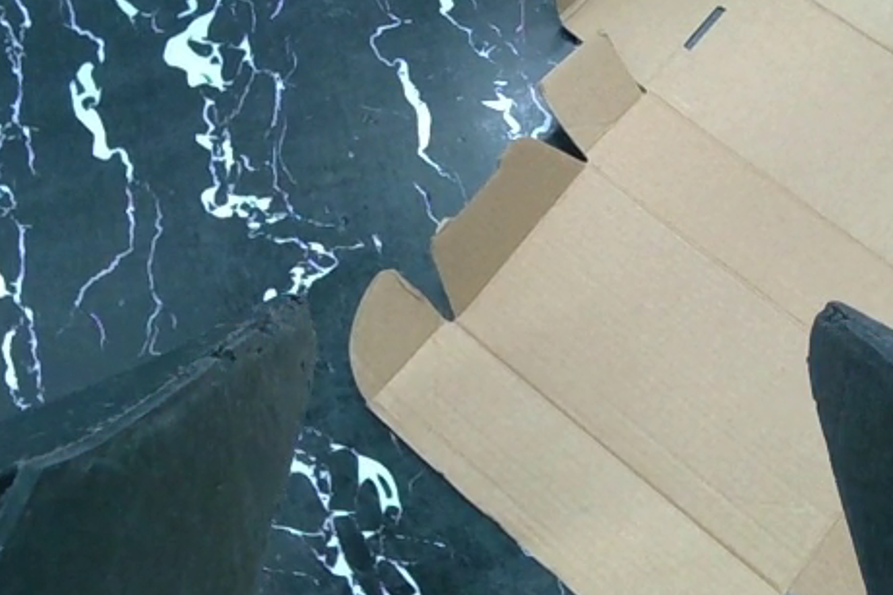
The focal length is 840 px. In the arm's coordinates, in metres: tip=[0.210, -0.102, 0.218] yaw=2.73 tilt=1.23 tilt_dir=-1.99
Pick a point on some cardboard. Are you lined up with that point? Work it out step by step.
Cardboard: at (841, 132)
Where the gripper would land if lowered straight down: (555, 433)
Error right in the picture ≈ 0.131 m
Error up in the picture ≈ 0.135 m
Picture right, in the arm's axes = (cos(yaw), sin(yaw)) = (cos(2.73), sin(2.73)) = (-0.916, 0.400)
Picture up, in the arm's axes = (-sin(yaw), cos(yaw)) = (-0.400, -0.916)
Move = error right · picture right + error up · picture up = 0.131 · (-0.916, 0.400) + 0.135 · (-0.400, -0.916) = (-0.174, -0.071) m
Goal = tip + move = (0.210, -0.102) + (-0.174, -0.071) = (0.036, -0.173) m
Distance to move = √((-0.174)² + (-0.071)²) = 0.188 m
Lined up (within 0.02 m)? 0.188 ≥ 0.02, so no
